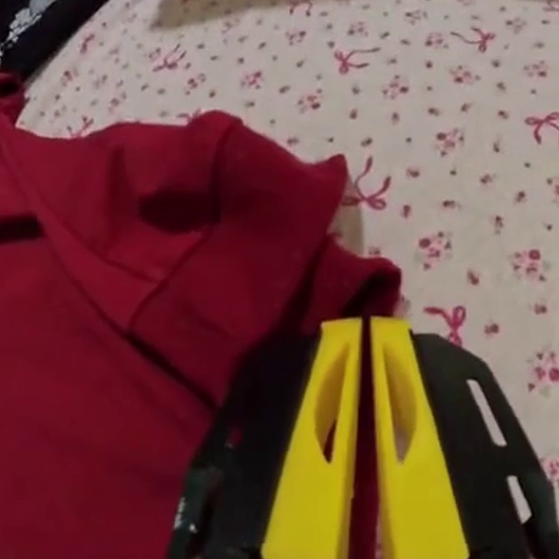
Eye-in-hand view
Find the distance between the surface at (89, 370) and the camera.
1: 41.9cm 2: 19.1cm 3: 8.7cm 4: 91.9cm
2: 19.1cm
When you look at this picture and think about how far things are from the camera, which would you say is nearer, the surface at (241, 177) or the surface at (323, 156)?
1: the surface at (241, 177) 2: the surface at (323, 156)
1: the surface at (241, 177)
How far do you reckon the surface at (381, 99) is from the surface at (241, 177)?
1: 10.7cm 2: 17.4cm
1: 10.7cm
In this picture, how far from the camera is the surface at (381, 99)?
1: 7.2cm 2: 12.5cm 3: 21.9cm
3: 21.9cm
